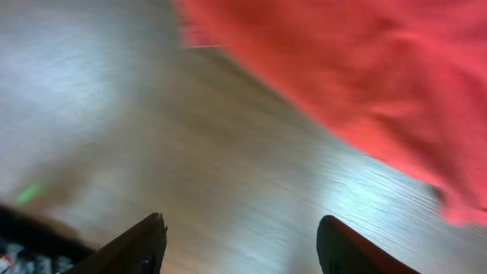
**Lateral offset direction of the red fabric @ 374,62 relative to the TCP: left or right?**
right

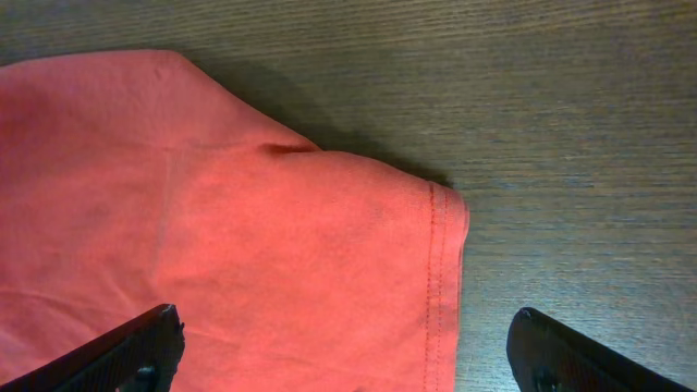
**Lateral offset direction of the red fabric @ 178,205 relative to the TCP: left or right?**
left

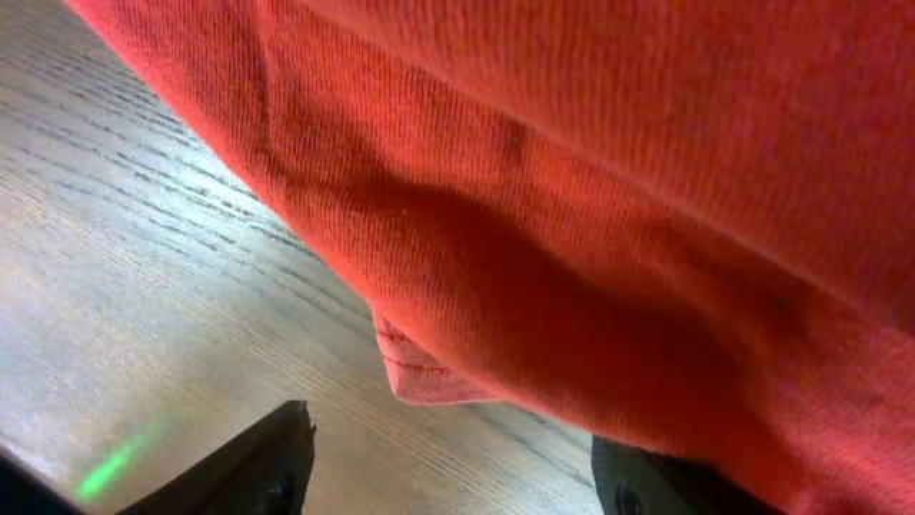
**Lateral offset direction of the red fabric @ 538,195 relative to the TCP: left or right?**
right

